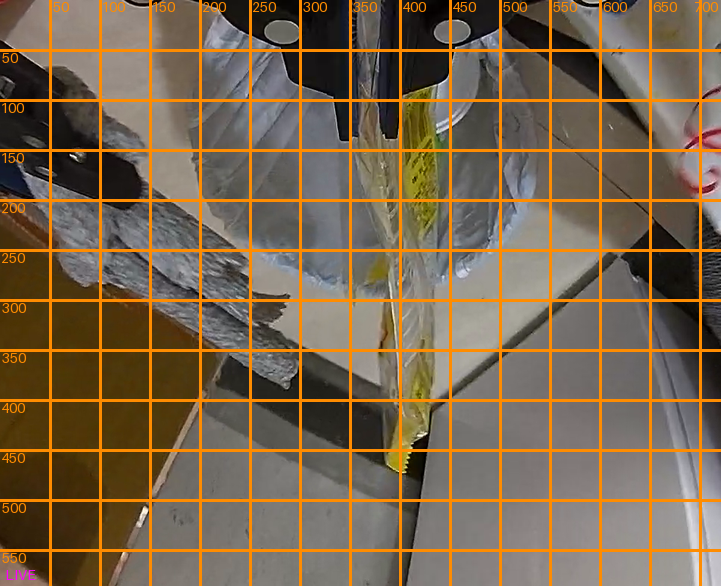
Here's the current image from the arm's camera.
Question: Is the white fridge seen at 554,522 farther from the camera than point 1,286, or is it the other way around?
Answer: point 1,286

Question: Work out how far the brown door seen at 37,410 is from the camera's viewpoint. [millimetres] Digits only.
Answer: 575

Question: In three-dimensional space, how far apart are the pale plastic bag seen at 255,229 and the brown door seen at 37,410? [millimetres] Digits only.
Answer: 511

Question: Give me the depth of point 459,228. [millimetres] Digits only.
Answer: 389

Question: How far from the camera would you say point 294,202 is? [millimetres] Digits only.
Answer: 432

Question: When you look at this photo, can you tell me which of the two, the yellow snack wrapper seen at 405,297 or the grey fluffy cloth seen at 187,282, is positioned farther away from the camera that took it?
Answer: grey fluffy cloth

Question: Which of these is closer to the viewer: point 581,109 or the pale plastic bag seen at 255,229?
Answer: pale plastic bag seen at 255,229

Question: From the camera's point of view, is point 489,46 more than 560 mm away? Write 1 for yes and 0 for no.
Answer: 0

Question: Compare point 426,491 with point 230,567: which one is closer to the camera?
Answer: point 230,567

